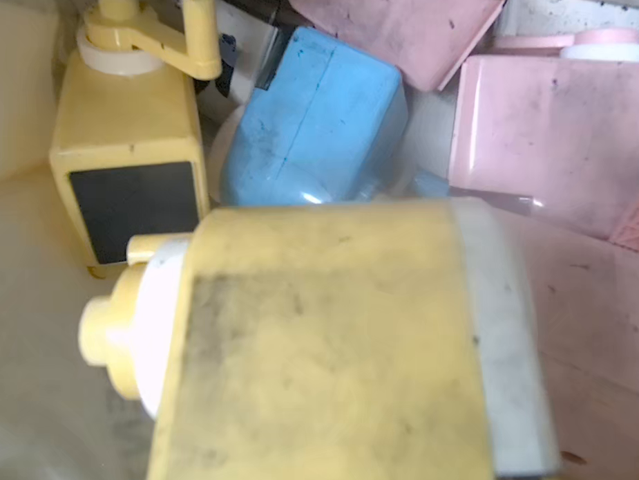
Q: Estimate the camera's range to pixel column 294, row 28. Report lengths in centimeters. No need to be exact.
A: About 19 cm.
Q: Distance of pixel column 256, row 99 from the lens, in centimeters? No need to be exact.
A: Close to 19 cm.
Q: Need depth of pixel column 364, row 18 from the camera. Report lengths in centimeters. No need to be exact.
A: Depth: 18 cm.
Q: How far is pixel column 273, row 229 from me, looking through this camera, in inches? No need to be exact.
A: Around 3 in.
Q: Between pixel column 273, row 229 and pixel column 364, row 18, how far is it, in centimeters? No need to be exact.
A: Around 12 cm, point to point.
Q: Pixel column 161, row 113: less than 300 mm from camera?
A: yes
